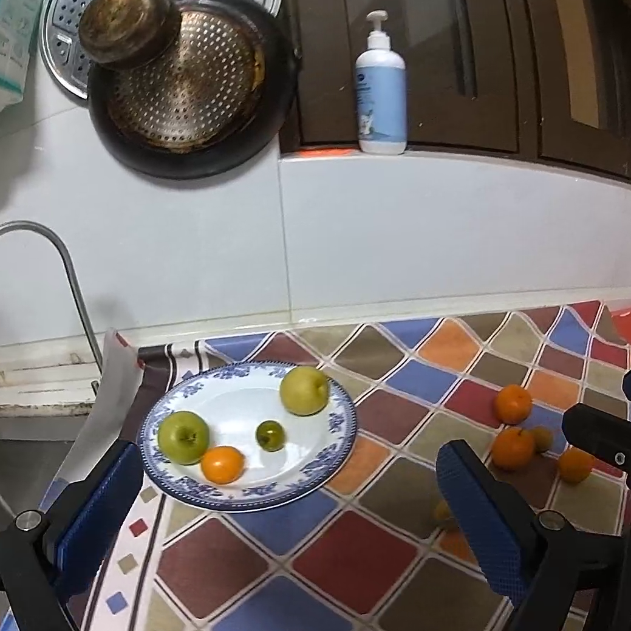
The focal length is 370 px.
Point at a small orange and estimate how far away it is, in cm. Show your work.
Pixel: (221, 464)
Endpoints: (200, 465), (244, 465)
Apparent size = 244 - 200 = 44 px
Physical size ≈ 3.7 cm
Depth = focal length · physical size / apparent size = 370 · 3.7 / 44 = 31.1 cm
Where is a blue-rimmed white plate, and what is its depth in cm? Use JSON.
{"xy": [234, 398], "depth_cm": 41.6}
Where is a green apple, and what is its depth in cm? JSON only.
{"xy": [184, 434], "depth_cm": 31.5}
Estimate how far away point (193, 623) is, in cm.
19.3
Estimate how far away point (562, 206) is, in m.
0.42
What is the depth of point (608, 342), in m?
0.44
